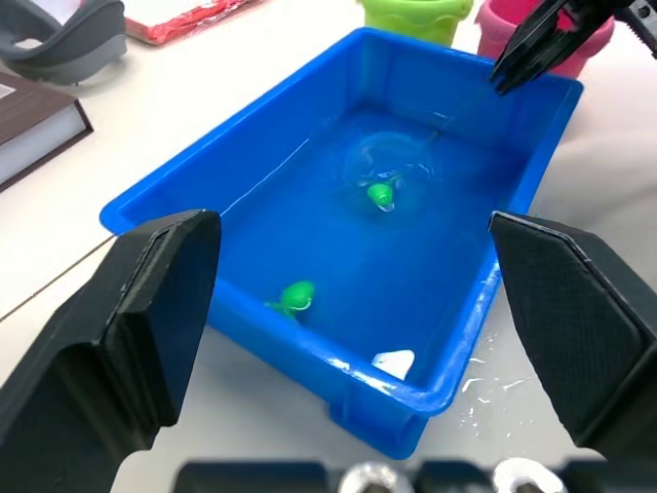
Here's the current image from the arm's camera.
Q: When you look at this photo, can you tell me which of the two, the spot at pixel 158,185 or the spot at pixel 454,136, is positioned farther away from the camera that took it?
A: the spot at pixel 454,136
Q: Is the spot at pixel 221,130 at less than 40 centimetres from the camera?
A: yes
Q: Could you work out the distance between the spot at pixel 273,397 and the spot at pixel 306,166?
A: 18.0 centimetres
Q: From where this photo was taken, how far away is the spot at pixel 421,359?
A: 22.6 centimetres
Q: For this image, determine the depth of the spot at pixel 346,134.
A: 35.6 centimetres
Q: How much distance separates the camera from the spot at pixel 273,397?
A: 21.8 centimetres
